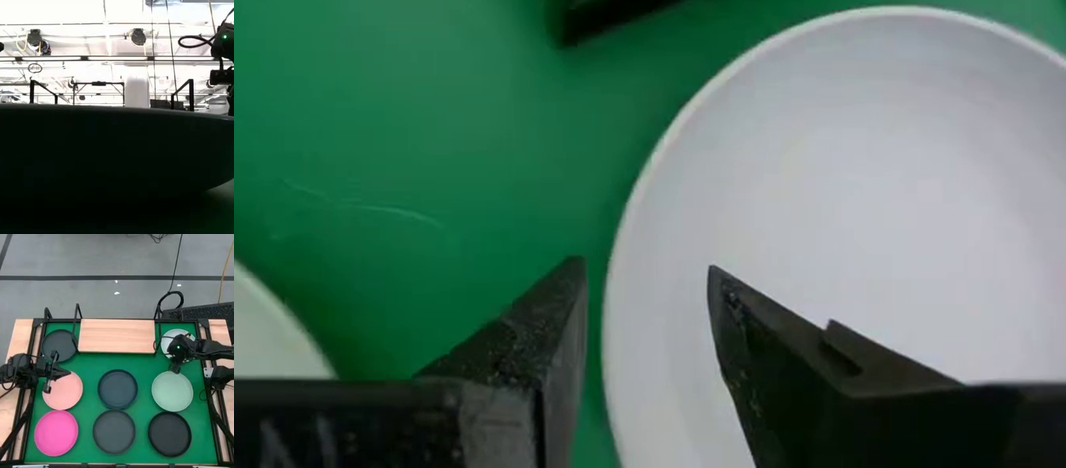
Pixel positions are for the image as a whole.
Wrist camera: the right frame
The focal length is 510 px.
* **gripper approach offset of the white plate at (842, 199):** 6.5 cm
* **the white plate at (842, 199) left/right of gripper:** Right
